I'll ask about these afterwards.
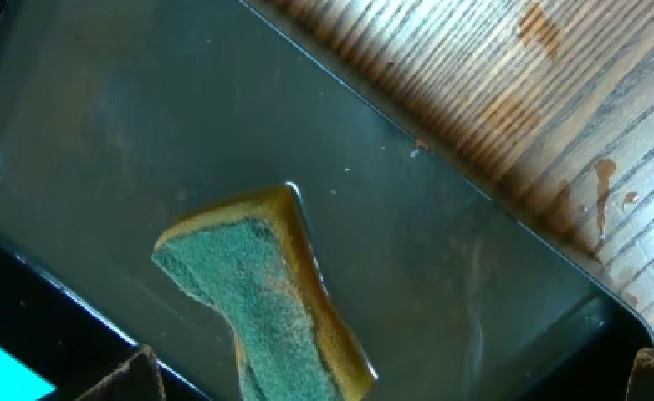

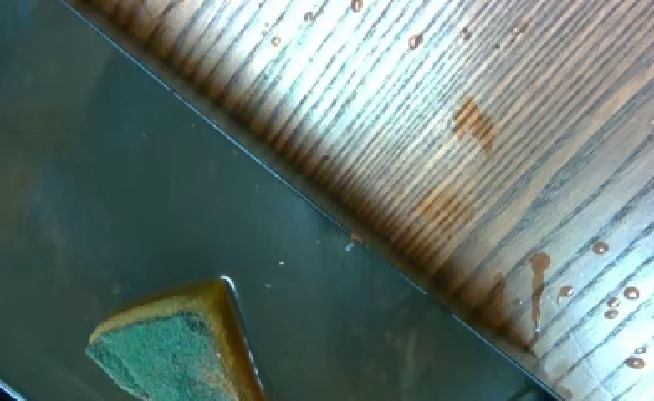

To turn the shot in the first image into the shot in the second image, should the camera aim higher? yes
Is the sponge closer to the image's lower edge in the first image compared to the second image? no
